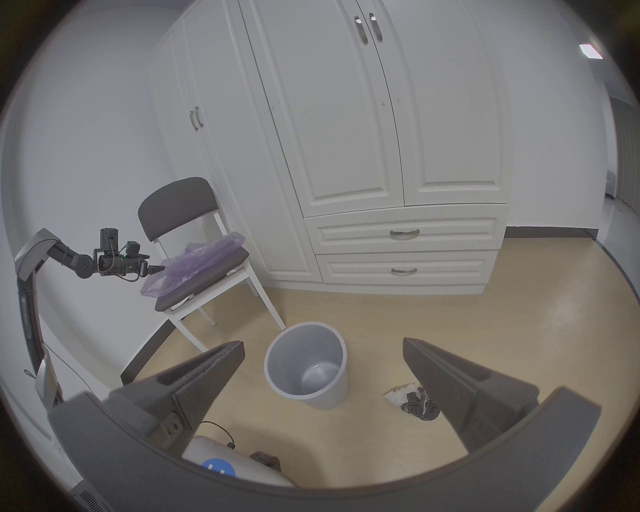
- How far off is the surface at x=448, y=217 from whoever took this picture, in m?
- 0.505 m
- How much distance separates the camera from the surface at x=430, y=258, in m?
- 0.622 m
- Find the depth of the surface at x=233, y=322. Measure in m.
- 0.918 m
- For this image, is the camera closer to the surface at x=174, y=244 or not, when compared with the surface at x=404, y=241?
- No
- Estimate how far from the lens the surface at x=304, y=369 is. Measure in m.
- 0.572 m
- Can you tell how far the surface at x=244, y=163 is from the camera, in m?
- 0.652 m
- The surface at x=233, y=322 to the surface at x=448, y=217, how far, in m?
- 1.164 m
